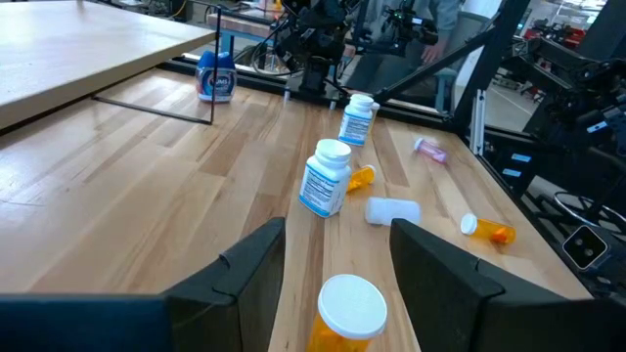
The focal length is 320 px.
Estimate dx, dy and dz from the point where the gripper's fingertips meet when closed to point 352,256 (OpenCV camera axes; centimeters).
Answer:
(3.0, 6.3, 22.6)

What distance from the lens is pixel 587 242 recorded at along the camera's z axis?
379 mm

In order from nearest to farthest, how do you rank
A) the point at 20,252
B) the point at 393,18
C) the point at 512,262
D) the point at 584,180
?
the point at 20,252, the point at 512,262, the point at 393,18, the point at 584,180

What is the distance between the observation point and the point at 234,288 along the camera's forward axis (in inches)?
2.38

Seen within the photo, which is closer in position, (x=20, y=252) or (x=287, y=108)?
(x=20, y=252)

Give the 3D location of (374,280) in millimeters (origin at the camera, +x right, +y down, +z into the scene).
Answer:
(59, 101, 313)

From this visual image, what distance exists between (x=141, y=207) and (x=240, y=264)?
1.016 ft

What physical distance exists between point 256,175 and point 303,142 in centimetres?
14.5

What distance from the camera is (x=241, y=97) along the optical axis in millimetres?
672

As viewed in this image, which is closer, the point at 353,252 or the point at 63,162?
the point at 353,252

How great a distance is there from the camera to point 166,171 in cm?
39.6

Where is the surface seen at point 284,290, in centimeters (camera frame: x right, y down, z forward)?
(-2.7, 9.9, 28.0)

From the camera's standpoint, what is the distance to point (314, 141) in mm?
560

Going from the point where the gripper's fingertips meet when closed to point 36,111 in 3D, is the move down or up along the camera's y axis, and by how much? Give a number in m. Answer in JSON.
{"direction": "up", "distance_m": 0.058}

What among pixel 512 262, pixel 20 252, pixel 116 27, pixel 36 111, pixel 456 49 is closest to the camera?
pixel 36 111

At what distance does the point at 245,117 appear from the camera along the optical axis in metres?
0.587

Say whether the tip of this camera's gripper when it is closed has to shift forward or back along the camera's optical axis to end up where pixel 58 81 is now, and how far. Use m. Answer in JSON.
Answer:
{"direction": "forward", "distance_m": 0.093}

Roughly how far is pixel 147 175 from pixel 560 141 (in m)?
0.892

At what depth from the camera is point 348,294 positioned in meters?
0.208

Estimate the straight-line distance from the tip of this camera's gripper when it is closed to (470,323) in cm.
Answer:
5.3

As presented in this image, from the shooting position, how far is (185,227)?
321mm

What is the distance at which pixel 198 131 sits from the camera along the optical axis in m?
0.502

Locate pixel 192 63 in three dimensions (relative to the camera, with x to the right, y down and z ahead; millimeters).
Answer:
(-292, -275, 750)

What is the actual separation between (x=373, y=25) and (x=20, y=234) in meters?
0.518

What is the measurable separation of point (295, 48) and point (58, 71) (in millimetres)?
524

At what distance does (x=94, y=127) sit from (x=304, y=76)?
0.437 m

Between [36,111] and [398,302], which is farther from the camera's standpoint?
[398,302]
